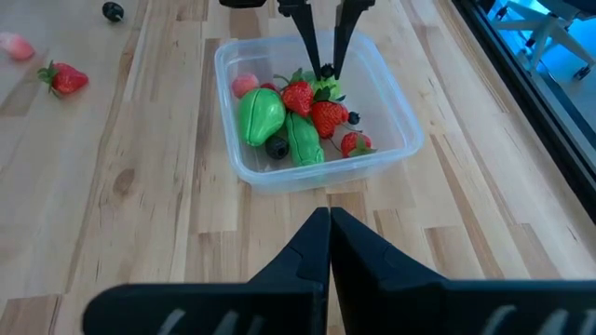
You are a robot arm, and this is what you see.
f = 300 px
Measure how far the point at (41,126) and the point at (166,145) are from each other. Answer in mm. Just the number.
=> 135
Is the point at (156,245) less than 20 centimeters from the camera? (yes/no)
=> no
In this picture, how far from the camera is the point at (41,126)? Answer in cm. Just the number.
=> 31.9
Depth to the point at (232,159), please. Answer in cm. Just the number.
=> 23.9
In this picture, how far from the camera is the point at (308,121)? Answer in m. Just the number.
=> 0.323
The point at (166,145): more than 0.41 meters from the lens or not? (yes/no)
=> no
